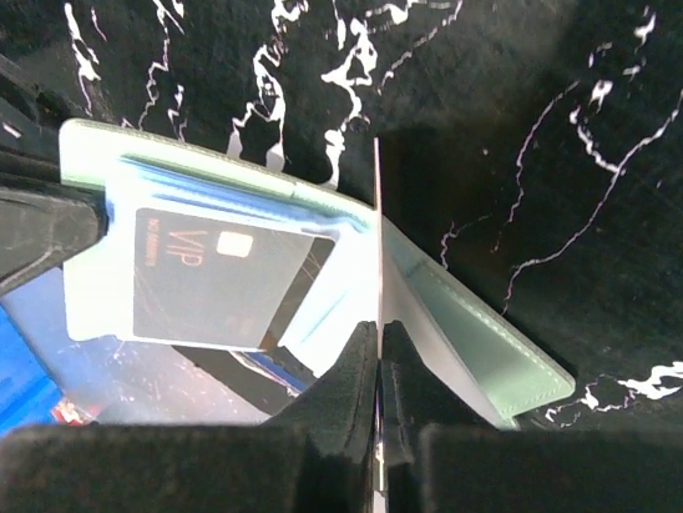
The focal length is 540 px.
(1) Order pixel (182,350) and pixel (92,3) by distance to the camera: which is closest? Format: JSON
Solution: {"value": "pixel (92,3)"}
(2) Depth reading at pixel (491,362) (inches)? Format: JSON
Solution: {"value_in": 6.5}
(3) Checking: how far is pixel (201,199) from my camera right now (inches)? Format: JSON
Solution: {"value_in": 5.9}
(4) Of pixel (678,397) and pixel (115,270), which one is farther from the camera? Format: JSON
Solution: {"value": "pixel (115,270)"}
